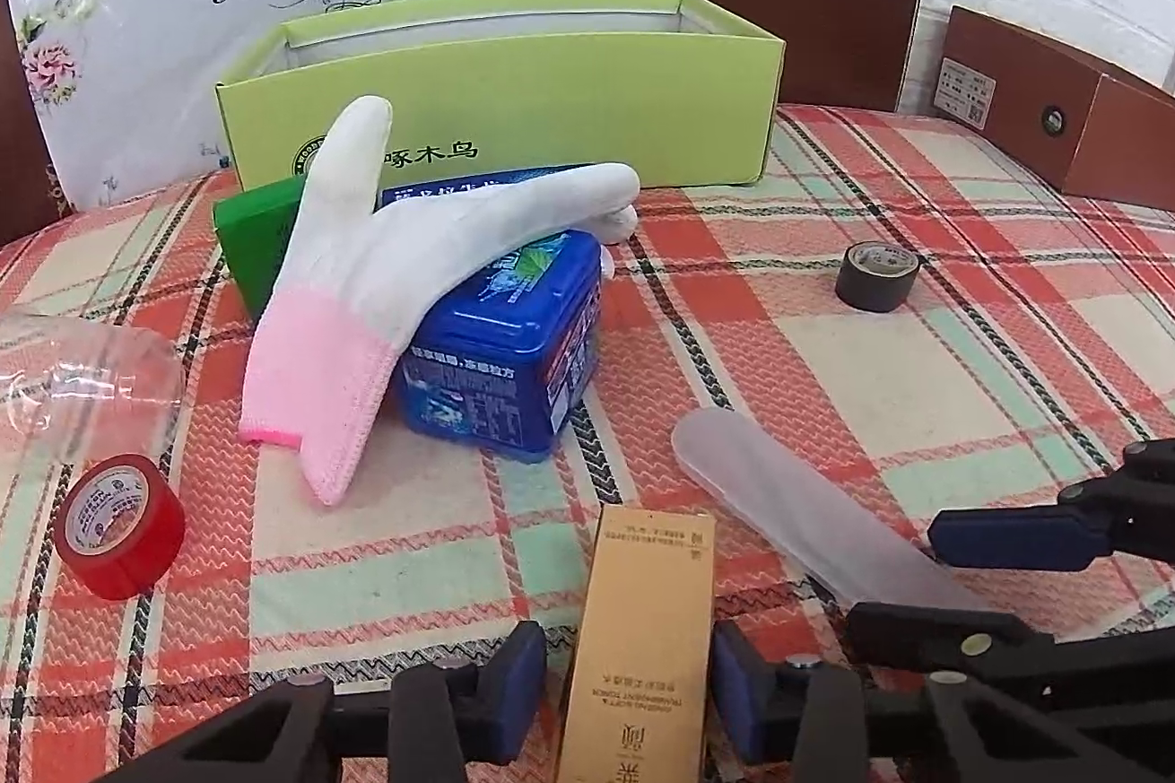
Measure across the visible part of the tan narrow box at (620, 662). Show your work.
Real size ≈ 2.8 cm
Opposite edges: (574, 658), (706, 670)
Apparent size = √((706 - 574)² + (670 - 658)²) = 133 px
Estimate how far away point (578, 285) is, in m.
0.185
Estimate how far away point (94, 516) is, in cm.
16.6
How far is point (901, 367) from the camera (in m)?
0.258
